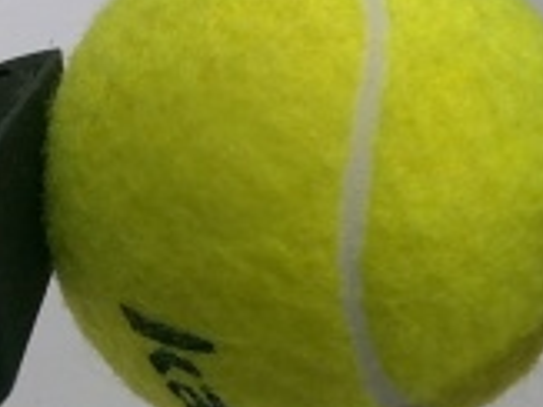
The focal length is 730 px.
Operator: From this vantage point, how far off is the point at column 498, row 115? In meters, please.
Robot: About 0.062 m from the camera.
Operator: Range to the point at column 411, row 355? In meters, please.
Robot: It's 0.064 m away.
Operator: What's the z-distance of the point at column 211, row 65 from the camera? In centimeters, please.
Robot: It's roughly 6.0 cm from the lens.
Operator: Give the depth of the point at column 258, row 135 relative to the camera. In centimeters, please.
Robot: 5.8 cm, roughly.
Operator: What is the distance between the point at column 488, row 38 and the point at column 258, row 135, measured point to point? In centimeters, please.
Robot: That's roughly 2.3 cm.
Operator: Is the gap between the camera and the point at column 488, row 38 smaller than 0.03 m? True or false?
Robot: false
